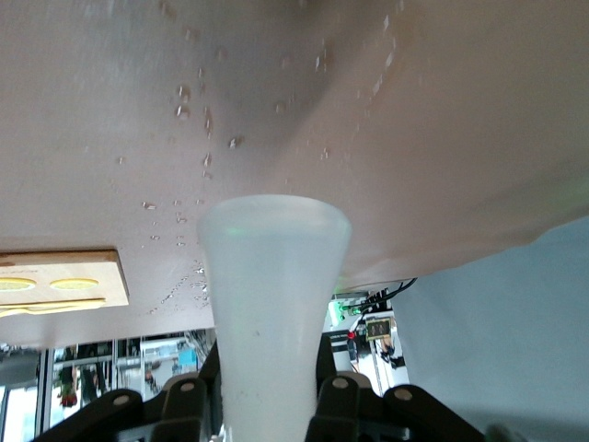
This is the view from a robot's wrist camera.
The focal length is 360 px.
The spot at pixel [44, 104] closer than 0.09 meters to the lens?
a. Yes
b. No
b
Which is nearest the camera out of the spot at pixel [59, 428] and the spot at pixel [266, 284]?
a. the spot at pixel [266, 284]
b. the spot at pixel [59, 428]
b
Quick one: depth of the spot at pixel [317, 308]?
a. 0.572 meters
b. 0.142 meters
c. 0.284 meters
b
